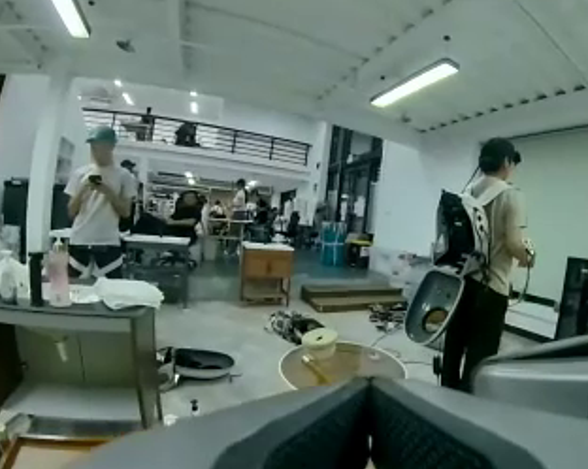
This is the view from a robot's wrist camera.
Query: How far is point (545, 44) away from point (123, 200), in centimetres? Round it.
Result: Roughly 357cm.
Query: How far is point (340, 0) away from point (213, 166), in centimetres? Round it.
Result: Roughly 382cm.
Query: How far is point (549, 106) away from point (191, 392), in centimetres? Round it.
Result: Roughly 437cm.
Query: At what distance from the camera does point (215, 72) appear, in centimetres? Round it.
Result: It's about 333cm away.
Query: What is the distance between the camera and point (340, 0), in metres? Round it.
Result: Estimated at 1.87m.
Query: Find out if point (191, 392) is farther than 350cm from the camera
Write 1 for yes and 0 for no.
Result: 0
